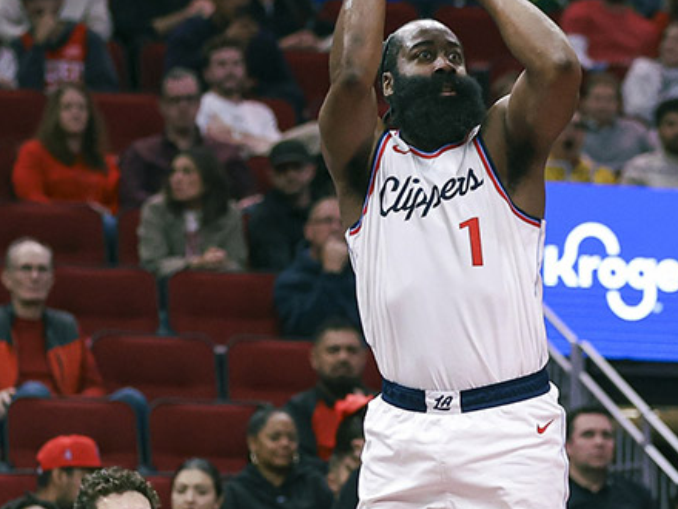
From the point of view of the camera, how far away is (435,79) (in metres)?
5.69

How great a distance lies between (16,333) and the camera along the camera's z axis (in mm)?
11062

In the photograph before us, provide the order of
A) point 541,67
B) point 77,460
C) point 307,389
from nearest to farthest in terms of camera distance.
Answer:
point 541,67 → point 77,460 → point 307,389

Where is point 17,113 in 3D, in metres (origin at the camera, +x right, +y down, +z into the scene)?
(-1.91, -0.84, 13.29)

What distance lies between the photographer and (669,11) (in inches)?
608

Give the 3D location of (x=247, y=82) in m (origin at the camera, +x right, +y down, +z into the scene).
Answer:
(-0.56, -1.06, 13.67)

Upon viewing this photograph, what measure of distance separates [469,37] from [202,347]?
162 inches

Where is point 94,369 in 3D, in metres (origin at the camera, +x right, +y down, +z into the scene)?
(-1.23, 0.58, 11.17)

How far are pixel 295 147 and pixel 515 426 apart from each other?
694 cm

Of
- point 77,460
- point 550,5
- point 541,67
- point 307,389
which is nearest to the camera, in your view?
point 541,67

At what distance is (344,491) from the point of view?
9506mm

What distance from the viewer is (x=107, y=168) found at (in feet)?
41.9

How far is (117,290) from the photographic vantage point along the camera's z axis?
468 inches

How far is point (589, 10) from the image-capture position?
1489 centimetres

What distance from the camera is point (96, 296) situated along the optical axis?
468 inches

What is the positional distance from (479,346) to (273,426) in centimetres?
460

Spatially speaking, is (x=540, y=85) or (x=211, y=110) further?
(x=211, y=110)

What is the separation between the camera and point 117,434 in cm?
1058

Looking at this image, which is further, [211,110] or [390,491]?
[211,110]

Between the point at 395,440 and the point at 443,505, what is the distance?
206 millimetres

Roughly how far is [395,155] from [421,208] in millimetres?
186

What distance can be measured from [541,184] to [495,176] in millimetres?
135

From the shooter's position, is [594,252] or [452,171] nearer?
[452,171]
